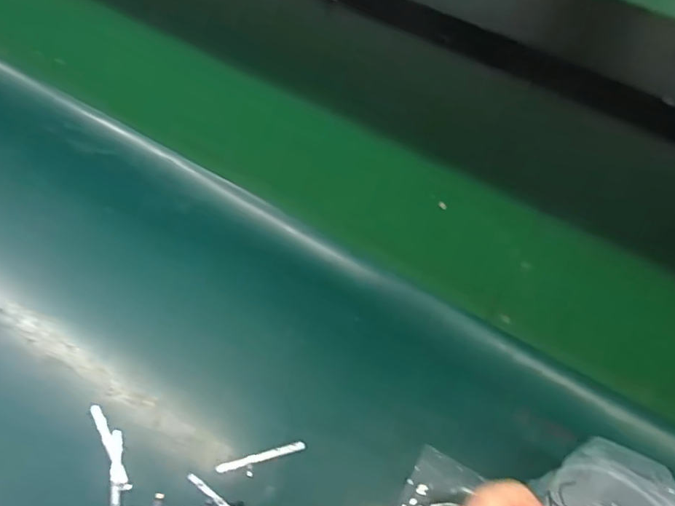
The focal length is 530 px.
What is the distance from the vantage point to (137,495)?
34.0 centimetres

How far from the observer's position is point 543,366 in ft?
1.294

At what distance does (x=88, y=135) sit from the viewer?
0.486m

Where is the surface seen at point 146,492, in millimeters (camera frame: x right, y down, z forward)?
(-127, 159, 341)

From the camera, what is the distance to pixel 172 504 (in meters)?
0.338

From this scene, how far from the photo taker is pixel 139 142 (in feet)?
1.588

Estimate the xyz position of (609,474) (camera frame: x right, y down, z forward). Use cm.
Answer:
(12.4, 10.1, 24.1)

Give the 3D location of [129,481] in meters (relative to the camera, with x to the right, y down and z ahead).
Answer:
(-0.140, 0.154, 0.344)

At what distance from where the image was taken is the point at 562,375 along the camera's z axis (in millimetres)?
388

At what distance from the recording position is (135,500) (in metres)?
0.338

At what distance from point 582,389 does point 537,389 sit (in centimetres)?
3.0

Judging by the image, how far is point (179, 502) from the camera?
338mm

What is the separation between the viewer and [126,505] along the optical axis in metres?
0.336
